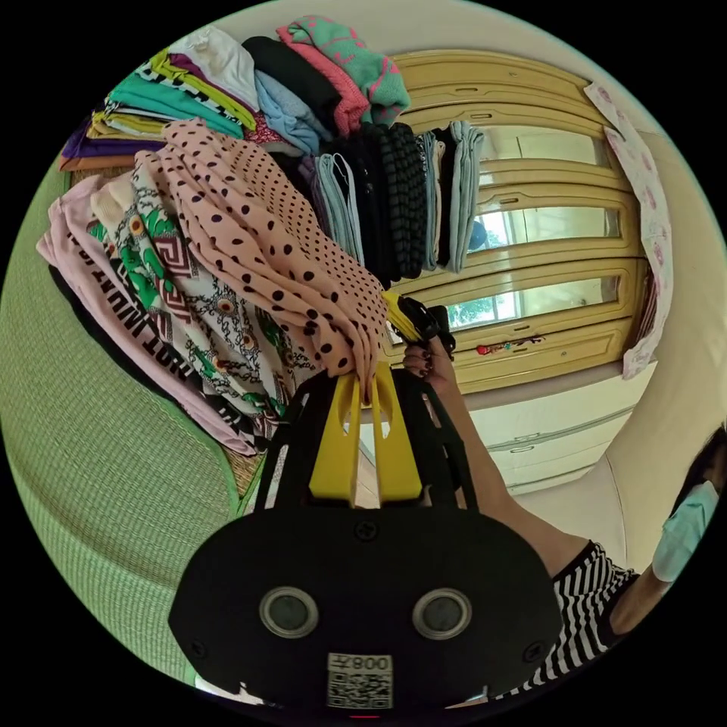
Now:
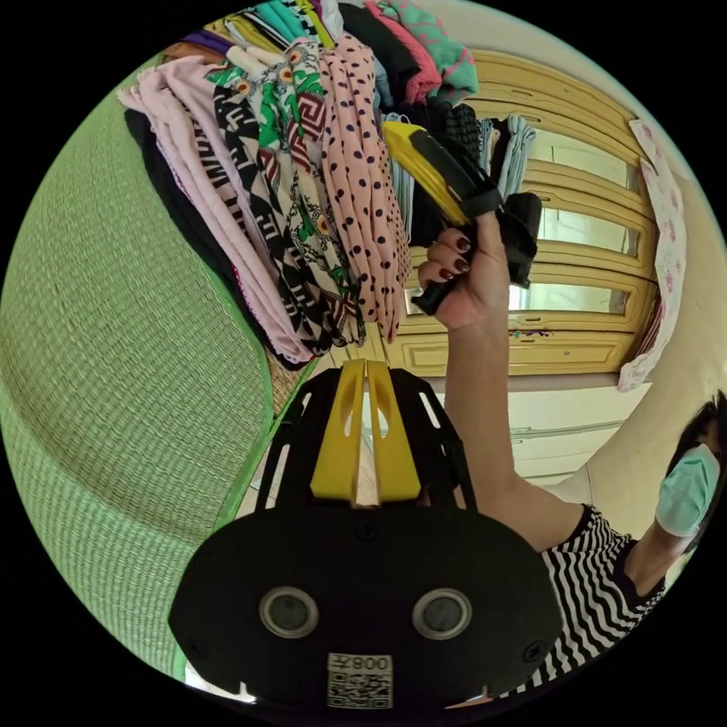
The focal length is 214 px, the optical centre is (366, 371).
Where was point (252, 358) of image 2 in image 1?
[210, 457]
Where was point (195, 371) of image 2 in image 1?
[166, 478]
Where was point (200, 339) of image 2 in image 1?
[162, 452]
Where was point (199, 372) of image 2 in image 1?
[170, 478]
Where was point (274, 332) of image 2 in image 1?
[221, 437]
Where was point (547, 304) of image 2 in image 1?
[534, 309]
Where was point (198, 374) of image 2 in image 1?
[170, 480]
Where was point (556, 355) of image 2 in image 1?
[552, 358]
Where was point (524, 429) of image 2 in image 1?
[533, 435]
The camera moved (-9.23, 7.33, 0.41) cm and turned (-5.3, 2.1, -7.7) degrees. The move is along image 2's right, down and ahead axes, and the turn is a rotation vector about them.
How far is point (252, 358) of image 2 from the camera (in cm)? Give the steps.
Match in image 1: (210, 457)
Lens distortion: too large to triangulate
Estimated depth ≈ 20.6 cm
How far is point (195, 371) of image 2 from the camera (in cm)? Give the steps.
Match in image 1: (166, 478)
Lens distortion: too large to triangulate
Estimated depth ≈ 14.9 cm
